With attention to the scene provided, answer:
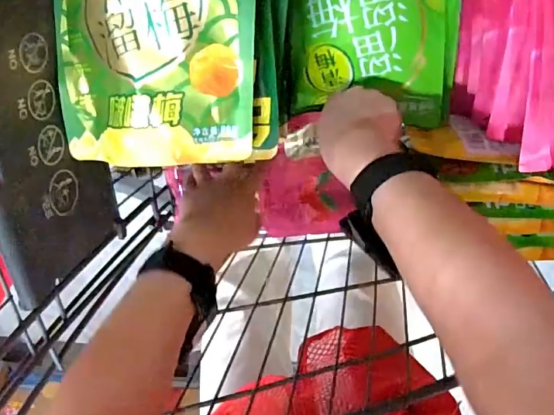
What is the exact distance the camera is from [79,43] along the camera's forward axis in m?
0.351

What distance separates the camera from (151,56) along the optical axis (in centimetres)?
33.1

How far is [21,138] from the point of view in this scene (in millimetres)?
330

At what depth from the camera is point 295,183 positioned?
1.773 ft

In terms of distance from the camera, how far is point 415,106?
483 millimetres

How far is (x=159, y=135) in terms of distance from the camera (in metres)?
0.349

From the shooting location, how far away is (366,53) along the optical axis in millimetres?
464

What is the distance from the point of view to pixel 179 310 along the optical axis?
0.332 metres
